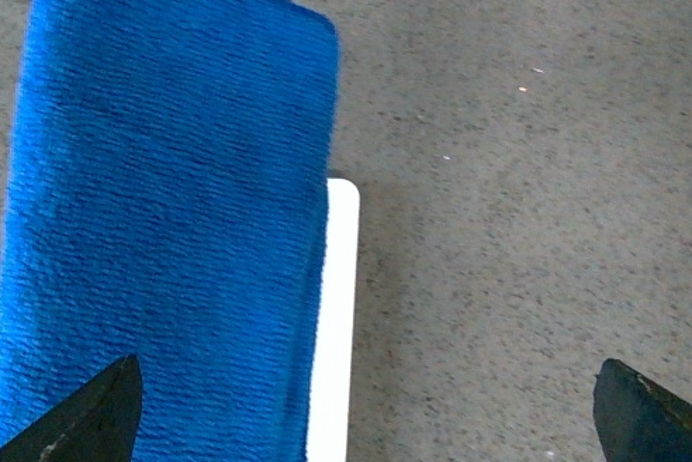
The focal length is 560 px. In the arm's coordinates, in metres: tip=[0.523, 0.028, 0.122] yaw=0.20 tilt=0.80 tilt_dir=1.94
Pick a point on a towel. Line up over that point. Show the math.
Towel: at (165, 200)
Spot straight below the gripper: (384, 404)
Offset right in the image ≈ -0.064 m
Offset up in the image ≈ 0.057 m
Image right, in the arm's axes = (cos(yaw), sin(yaw)) = (cos(0.20), sin(0.20)) = (0.980, 0.199)
Image up, in the arm's axes = (-sin(yaw), cos(yaw)) = (-0.199, 0.980)
Move = offset right × image right + offset up × image up = -0.064 × (0.980, 0.199) + 0.057 × (-0.199, 0.980) = (-0.074, 0.043) m
New position = tip + move = (0.523, 0.028) + (-0.074, 0.043) = (0.449, 0.071) m
Distance to move = √((-0.074)² + 0.043²) = 0.086 m
Lined up already (within 0.02 m)? 0.086 ≥ 0.02, so no
